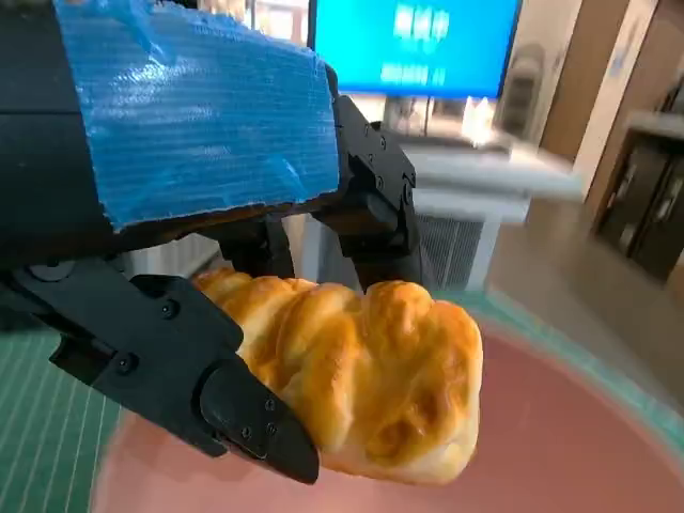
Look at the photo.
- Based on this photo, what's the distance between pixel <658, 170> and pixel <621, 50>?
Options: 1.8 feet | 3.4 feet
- 3.4 feet
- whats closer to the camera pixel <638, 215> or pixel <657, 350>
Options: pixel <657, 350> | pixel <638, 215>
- pixel <657, 350>
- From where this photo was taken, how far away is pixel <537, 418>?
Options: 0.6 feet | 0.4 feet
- 0.6 feet
